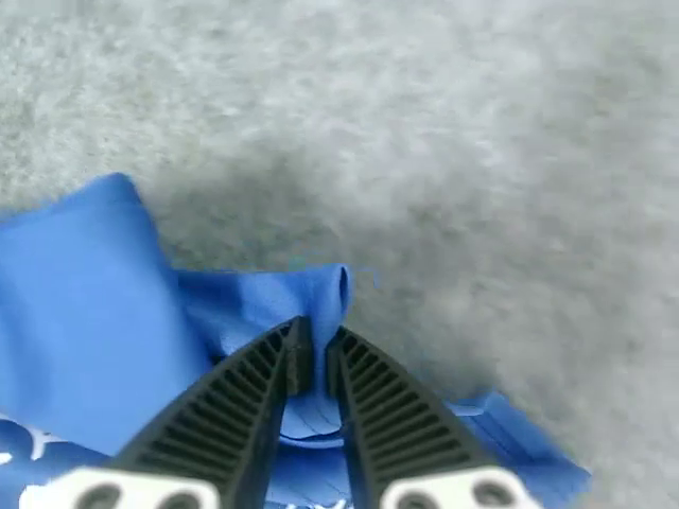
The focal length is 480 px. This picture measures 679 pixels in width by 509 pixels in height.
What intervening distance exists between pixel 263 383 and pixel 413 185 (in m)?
0.126

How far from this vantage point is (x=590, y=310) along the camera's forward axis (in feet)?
0.737

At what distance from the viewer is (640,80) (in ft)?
0.688

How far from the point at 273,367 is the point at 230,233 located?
10.0 centimetres

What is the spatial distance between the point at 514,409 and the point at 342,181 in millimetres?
123

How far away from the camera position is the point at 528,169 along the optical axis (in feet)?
0.693

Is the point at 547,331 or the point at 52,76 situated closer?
the point at 52,76

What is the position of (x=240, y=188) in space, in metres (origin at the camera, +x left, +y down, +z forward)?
(0.046, -0.028, 0.200)

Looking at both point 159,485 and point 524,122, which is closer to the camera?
point 159,485

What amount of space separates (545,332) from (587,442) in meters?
0.062

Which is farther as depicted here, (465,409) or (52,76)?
(465,409)

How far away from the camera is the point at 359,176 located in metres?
0.204

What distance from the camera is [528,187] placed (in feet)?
0.697

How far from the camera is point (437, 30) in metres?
0.197

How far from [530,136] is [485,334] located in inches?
3.58

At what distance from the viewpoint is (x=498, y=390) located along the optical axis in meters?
0.226

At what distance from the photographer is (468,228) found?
0.213 metres

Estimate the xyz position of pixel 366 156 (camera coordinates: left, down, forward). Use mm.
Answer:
(-7, -42, 203)

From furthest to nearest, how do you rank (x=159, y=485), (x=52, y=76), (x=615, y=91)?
(x=615, y=91), (x=52, y=76), (x=159, y=485)

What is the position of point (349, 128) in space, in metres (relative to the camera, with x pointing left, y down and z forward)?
(0.000, -0.053, 0.200)

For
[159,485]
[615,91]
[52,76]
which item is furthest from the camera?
[615,91]

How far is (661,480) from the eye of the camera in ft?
0.799

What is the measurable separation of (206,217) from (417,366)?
115 millimetres
